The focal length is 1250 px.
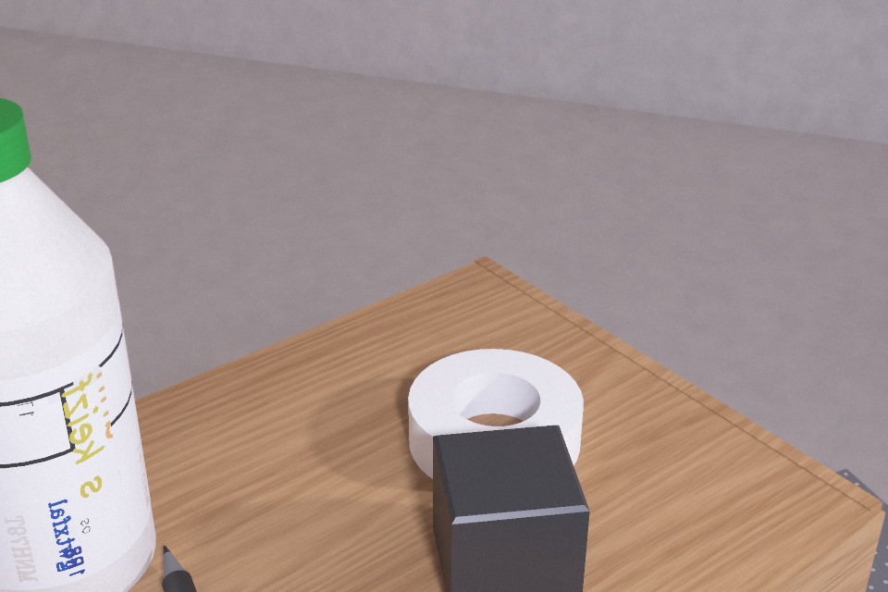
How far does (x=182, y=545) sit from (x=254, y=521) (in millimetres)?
25

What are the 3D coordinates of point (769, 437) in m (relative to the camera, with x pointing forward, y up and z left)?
(0.457, -0.052, -0.119)

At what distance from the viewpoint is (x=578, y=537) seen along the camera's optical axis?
37.0cm

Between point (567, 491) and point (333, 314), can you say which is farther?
point (333, 314)

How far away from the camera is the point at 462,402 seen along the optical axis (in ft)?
1.51

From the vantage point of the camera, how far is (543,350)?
50.5cm

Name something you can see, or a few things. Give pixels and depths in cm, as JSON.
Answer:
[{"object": "block", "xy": [509, 511], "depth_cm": 36.3}]

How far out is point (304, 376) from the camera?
1.602 feet

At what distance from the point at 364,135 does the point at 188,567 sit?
3.15 meters

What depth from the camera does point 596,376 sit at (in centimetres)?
48.9

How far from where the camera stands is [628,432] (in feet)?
1.51

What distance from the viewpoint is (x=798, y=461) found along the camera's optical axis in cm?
44.6

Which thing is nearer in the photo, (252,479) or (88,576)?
(88,576)

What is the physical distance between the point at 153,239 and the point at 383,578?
106.21 inches

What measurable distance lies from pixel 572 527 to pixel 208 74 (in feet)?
12.02

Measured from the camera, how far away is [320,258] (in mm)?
2924

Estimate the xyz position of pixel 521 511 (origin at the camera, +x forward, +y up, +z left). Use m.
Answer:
(0.363, -0.063, -0.022)
